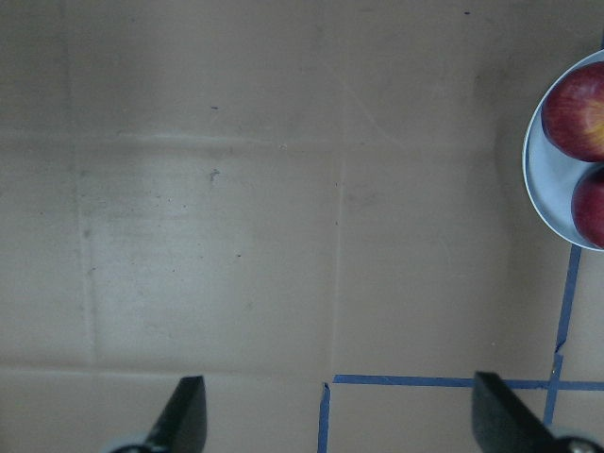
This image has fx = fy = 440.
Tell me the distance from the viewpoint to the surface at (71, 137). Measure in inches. 16.0 inches.
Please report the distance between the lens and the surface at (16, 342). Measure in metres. 0.446 metres.
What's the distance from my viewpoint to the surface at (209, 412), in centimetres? 46.3 centimetres.
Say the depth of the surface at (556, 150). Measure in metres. 0.398 metres.
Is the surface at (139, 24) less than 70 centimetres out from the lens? Yes.
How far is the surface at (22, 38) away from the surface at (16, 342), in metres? 0.296 metres.
